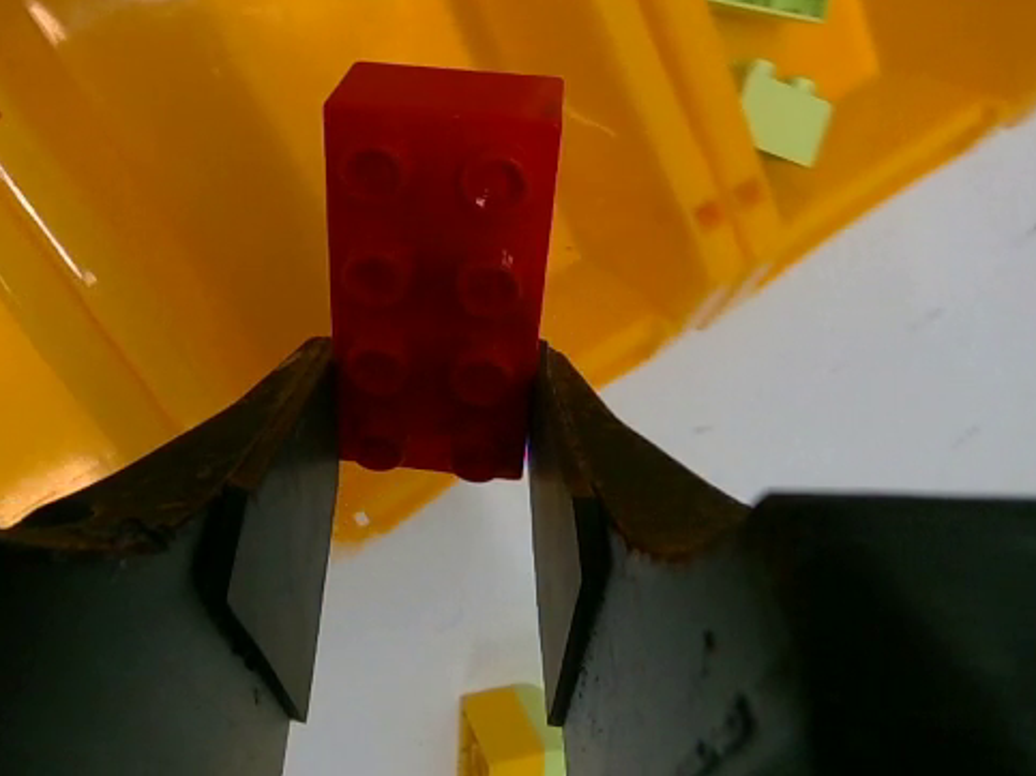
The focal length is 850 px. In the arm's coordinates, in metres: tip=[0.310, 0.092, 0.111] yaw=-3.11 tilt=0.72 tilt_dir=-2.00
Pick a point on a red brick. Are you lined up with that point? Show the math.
Red brick: at (440, 266)
Going straight down, the gripper lands at: (433, 365)
Offset right in the image ≈ -0.006 m
Offset up in the image ≈ 0.024 m
Image right, in the arm's axes = (cos(yaw), sin(yaw)) = (cos(-3.11), sin(-3.11)) = (-1.000, -0.032)
Image up, in the arm's axes = (-sin(yaw), cos(yaw)) = (0.032, -1.000)
Move = offset right × image right + offset up × image up = -0.006 × (-1.000, -0.032) + 0.024 × (0.032, -1.000) = (0.007, -0.024) m
Goal = tip + move = (0.310, 0.092) + (0.007, -0.024) = (0.317, 0.068) m
Length of the move = √(0.007² + (-0.024)²) = 0.025 m
Lined up (within 0.02 m)? 0.025 ≥ 0.02, so no
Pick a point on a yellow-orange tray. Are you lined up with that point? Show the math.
Yellow-orange tray: at (106, 31)
Going straight down, the gripper lands at: (433, 365)
Offset right in the image ≈ -0.051 m
Offset up in the image ≈ 0.060 m
Image right, in the arm's axes = (cos(yaw), sin(yaw)) = (cos(-3.11), sin(-3.11)) = (-1.000, -0.032)
Image up, in the arm's axes = (-sin(yaw), cos(yaw)) = (0.032, -1.000)
Move = offset right × image right + offset up × image up = -0.051 × (-1.000, -0.032) + 0.060 × (0.032, -1.000) = (0.053, -0.058) m
Goal = tip + move = (0.310, 0.092) + (0.053, -0.058) = (0.363, 0.034) m
Length of the move = √(0.053² + (-0.058)²) = 0.079 m
Lined up (within 0.02 m)? 0.079 ≥ 0.02, so no
